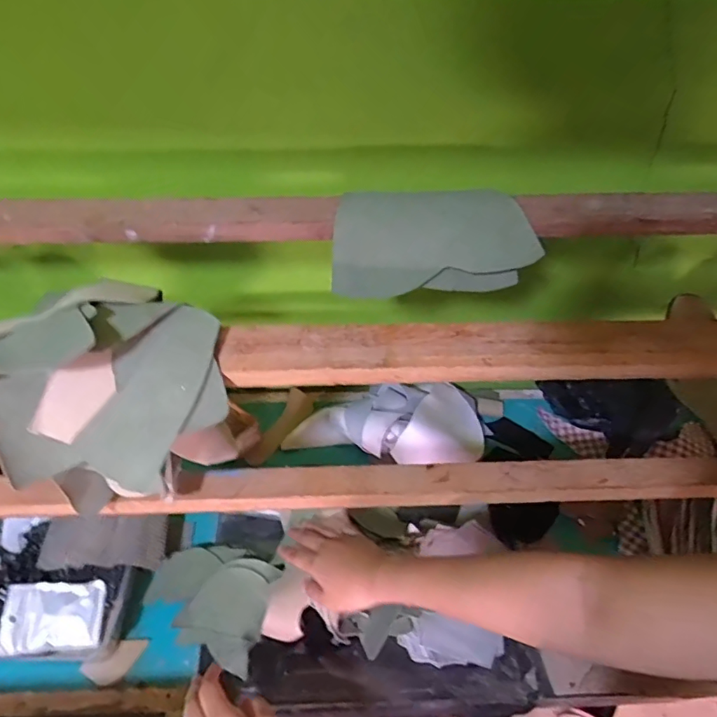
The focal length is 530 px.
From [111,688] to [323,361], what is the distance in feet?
1.684

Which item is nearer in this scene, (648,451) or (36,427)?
(36,427)

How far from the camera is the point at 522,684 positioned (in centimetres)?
62.7

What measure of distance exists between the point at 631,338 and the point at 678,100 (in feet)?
1.482

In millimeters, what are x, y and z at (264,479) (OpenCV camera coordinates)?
(-90, 116, 514)

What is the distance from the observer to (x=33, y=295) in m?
0.713

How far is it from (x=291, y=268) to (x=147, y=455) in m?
0.405

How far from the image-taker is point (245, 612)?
64.8 centimetres

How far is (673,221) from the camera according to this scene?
0.468 meters

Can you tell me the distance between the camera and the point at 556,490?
1.695ft

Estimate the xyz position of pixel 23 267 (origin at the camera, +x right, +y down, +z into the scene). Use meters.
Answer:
(-0.433, -0.118, 0.680)

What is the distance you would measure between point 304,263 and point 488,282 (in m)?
0.297

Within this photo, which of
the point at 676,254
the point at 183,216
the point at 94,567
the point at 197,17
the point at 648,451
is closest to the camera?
the point at 183,216

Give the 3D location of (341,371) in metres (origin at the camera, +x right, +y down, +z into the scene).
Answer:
(-0.011, 0.009, 0.363)

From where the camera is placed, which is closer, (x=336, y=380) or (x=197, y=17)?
(x=336, y=380)

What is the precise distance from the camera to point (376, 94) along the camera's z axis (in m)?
0.595

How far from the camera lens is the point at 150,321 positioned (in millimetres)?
352

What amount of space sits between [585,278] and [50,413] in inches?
27.76

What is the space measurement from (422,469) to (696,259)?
0.522 meters

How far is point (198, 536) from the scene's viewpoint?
727 millimetres

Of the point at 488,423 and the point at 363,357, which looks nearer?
the point at 363,357

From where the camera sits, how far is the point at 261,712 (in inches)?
17.06

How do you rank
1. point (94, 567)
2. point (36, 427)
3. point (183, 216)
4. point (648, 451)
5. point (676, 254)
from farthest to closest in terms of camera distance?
point (648, 451), point (676, 254), point (94, 567), point (183, 216), point (36, 427)
